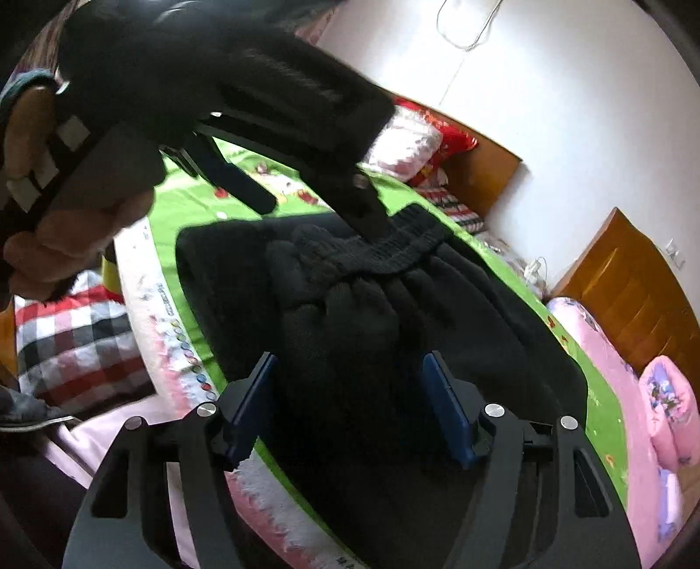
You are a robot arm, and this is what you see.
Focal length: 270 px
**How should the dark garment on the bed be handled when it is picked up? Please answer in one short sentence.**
Grip the fabric gently but firmly at its gathered edge and lift it slowly so that it does not snag or slip.

**Estimate depth: the surface at (448, 135).**
1250 millimeters

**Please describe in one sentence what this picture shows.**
The picture shows a bedroom in which a black garment lies on a bed with a bright green cover, with black gripper jaws in the foreground, a hand holding another black device at the left, and wooden headboards against a pale wall.

**Any idea how far the surface at (580, 274) is from the ribbed waistband @ (394, 250)?**
1507 millimeters

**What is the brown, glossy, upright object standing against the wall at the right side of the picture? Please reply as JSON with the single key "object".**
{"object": "headboard"}

**Which is the closer of the two, the surface at (315, 510) or the surface at (210, 301)?**
the surface at (315, 510)

**How far does the camera sit from the ribbed waistband @ (394, 250)?**
187 millimeters

